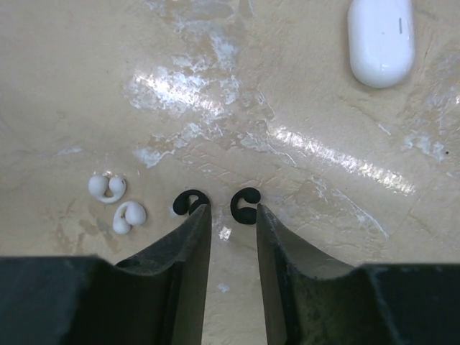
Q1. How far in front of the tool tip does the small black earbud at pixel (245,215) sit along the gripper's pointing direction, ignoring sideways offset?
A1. 28 mm.

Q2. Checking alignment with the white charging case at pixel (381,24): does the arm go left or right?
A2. Right.

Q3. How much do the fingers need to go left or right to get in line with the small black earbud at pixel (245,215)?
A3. Right: 8 mm.

